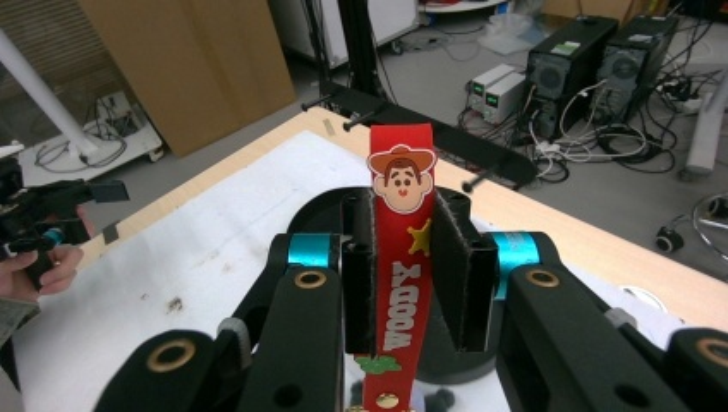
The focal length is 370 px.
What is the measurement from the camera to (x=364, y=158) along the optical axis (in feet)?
1.97

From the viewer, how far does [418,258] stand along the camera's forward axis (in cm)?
11.1

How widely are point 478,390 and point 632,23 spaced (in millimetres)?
1696

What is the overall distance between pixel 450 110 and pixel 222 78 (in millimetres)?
1122

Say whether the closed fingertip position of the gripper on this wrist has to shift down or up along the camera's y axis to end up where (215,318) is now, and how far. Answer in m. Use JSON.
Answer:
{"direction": "down", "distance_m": 0.124}

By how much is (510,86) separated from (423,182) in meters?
1.70

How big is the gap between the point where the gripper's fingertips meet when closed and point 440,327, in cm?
29.4

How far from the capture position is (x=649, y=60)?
1336mm

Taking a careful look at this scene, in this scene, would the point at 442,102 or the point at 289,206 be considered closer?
the point at 289,206

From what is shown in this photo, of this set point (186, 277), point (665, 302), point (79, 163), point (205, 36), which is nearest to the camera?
point (665, 302)

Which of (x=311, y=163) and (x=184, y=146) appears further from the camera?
(x=184, y=146)

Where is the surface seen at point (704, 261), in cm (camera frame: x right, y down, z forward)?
(96.1, 15.9, 104.4)

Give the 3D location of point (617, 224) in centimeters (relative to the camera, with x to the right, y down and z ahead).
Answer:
(82.0, 6.0, 120.0)

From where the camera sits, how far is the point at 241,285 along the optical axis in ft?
1.50

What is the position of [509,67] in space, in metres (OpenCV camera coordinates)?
(0.670, -0.635, 1.715)

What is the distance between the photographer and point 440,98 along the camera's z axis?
1.91 metres

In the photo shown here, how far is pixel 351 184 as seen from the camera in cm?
56.0

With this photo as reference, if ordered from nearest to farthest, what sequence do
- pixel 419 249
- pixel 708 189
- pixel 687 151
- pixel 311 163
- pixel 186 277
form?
pixel 419 249 → pixel 186 277 → pixel 311 163 → pixel 708 189 → pixel 687 151

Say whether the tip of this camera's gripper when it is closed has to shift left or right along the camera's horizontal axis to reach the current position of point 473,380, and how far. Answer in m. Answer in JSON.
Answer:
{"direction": "right", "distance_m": 0.089}

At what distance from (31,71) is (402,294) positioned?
2115 millimetres

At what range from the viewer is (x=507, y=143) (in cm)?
152.8

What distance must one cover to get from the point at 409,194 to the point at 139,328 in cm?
46.2

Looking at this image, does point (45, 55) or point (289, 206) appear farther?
point (45, 55)

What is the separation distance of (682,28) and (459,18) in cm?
128.0

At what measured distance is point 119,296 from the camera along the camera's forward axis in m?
0.48

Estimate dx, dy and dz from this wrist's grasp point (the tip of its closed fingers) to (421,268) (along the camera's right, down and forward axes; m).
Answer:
(0.009, 0.013, 0.001)

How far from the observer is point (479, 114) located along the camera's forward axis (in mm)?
1743
